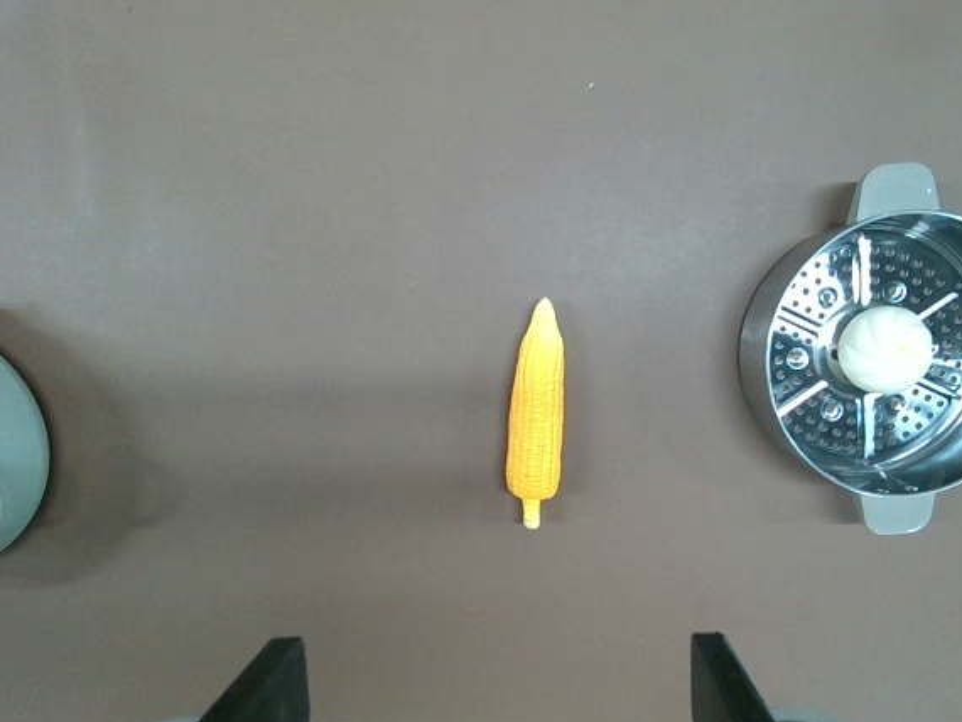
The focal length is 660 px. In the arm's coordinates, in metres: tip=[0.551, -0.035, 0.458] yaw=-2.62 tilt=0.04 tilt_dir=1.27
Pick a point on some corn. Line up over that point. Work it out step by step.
Corn: pixel (534, 437)
Spot straight below the gripper: (540, 408)
Error right in the picture: about -0.006 m
Error up in the picture: about -0.027 m
Picture right, in the arm's axes = (cos(yaw), sin(yaw)) = (cos(-2.62), sin(-2.62)) = (-0.867, -0.498)
Picture up, in the arm's axes = (-sin(yaw), cos(yaw)) = (0.498, -0.867)
Move = error right * picture right + error up * picture up = -0.006 * (-0.867, -0.498) + (-0.027) * (0.498, -0.867) = (-0.008, 0.026) m
Target = tip + move = (0.551, -0.035) + (-0.008, 0.026) = (0.543, -0.009) m
Length of the move = sqrt((-0.008)^2 + 0.026^2) = 0.027 m
Lined up to begin with (within 0.02 m)? 0.027 >= 0.02, so no
